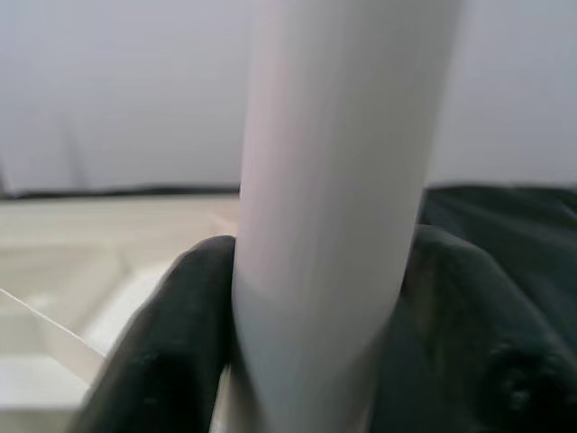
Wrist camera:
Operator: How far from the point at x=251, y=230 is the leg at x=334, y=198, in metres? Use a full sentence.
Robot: The actual distance between the leg at x=334, y=198 and the point at x=251, y=230 is close to 0.017 metres.
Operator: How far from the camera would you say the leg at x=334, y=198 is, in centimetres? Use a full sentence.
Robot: In camera coordinates, the leg at x=334, y=198 has a depth of 5.9 centimetres.
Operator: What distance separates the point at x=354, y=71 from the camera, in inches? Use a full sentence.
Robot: Along the camera's viewing axis, the point at x=354, y=71 is 2.2 inches out.
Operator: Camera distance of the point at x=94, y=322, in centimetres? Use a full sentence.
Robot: Seen from the camera, the point at x=94, y=322 lies at a depth of 25.7 centimetres.
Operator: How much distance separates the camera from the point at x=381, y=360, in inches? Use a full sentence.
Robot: The distance between the lens and the point at x=381, y=360 is 2.8 inches.
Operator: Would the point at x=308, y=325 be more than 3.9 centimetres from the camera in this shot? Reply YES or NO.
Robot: YES.
